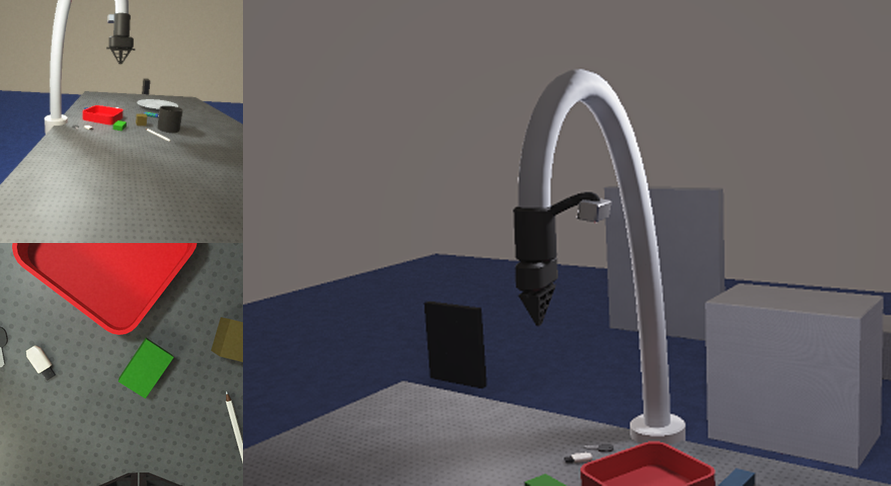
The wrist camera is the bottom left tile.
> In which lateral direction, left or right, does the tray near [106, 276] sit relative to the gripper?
Left
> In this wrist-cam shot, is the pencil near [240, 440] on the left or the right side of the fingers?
Right
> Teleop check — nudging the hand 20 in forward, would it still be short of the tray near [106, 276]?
No
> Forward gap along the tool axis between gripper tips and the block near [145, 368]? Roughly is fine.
~23 cm
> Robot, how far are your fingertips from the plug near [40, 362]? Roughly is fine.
~26 cm
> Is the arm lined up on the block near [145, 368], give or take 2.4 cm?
Yes
